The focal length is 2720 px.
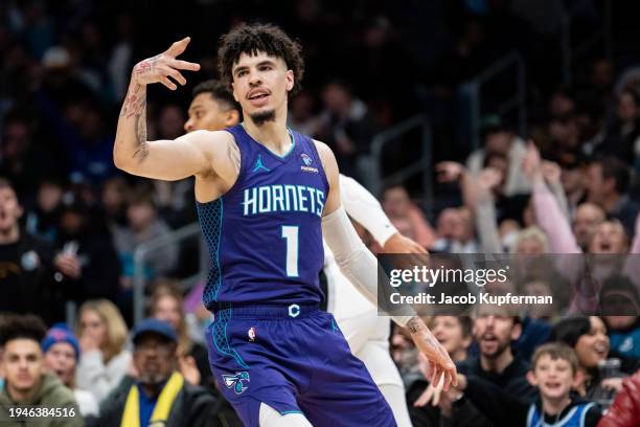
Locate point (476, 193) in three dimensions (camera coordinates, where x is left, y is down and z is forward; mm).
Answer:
(-1334, -174, 23210)

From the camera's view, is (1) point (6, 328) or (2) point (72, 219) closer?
(1) point (6, 328)

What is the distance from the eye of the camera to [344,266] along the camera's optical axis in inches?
519

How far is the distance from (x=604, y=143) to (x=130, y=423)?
819cm

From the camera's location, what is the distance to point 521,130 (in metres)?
28.0

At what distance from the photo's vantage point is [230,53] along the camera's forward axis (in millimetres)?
12587

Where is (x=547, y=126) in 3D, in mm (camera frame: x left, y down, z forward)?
(-2082, -799, 24891)

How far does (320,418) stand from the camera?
1210cm

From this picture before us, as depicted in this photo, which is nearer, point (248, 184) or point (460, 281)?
point (248, 184)

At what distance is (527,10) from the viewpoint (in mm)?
28756

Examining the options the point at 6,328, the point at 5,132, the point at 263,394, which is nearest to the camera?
the point at 263,394

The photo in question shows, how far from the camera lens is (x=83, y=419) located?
17.1 metres

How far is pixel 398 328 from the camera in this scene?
1744 centimetres

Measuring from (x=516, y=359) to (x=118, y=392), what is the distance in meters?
2.67

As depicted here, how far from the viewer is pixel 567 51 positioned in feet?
94.4

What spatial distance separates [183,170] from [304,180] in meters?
0.78

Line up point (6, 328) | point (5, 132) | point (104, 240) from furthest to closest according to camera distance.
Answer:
1. point (5, 132)
2. point (104, 240)
3. point (6, 328)

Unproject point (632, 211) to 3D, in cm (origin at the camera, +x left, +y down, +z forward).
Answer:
(-243, -1, 2117)

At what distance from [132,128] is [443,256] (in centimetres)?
464

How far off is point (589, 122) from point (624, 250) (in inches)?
232

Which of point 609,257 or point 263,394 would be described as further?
point 609,257

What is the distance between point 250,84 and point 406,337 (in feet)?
18.1

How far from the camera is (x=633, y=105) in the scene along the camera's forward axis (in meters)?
24.1
